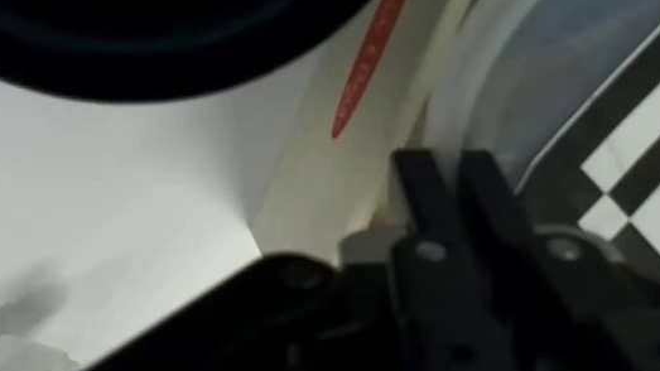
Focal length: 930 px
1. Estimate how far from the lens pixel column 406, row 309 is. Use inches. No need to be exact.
4in
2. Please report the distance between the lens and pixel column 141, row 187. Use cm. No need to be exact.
25cm
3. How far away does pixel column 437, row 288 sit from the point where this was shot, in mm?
118mm
